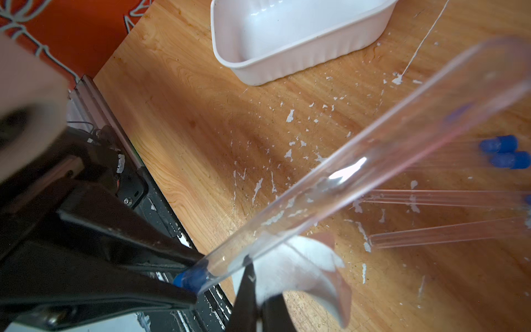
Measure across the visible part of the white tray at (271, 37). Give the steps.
Actual span: about 22.1 cm
Edge pixels: (212, 42), (372, 42)
Span in pixels = 372 - 212 = 160 px
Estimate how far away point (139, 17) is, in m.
0.51
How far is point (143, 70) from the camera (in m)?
0.42
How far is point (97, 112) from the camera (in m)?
0.44
